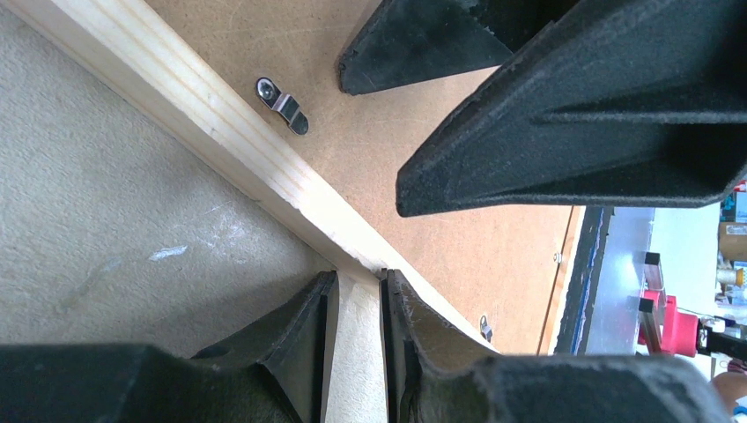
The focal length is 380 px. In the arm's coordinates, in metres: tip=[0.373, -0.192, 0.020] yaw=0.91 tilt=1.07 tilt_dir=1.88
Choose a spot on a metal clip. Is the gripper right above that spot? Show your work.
Metal clip: pixel (278, 100)
Going straight down, the gripper lands at: (359, 279)
Error right in the image ≈ -0.036 m
Error up in the image ≈ 0.062 m
Image right, in the arm's axes = (cos(yaw), sin(yaw)) = (cos(0.91), sin(0.91)) = (0.614, 0.790)
Image up, in the arm's axes = (-sin(yaw), cos(yaw)) = (-0.790, 0.614)
Move = error right × image right + error up × image up = -0.036 × (0.614, 0.790) + 0.062 × (-0.790, 0.614) = (-0.071, 0.010) m
New position = tip + move = (0.373, -0.192) + (-0.071, 0.010) = (0.302, -0.182) m
Length of the move = √((-0.071)² + 0.010²) = 0.072 m
Lined up (within 0.02 m)? 0.072 ≥ 0.02, so no
